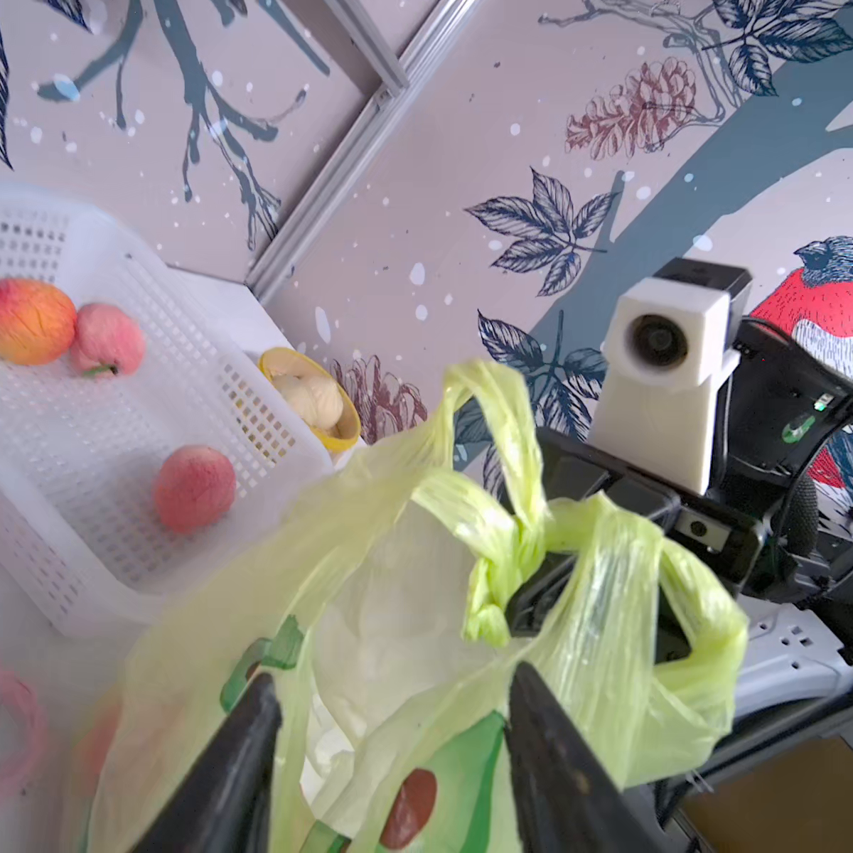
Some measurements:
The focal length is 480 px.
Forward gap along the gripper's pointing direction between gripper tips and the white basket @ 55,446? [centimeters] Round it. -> It's 27 cm.
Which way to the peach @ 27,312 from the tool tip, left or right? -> Looks like left.
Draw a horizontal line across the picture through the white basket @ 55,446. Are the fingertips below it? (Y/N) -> Y.
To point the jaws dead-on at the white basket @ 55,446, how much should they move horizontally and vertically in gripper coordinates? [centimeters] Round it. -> The alignment correction needed for the white basket @ 55,446 in the gripper's frame is 26 cm to the left and 10 cm down.
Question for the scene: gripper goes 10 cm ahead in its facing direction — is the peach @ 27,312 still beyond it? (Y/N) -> Y
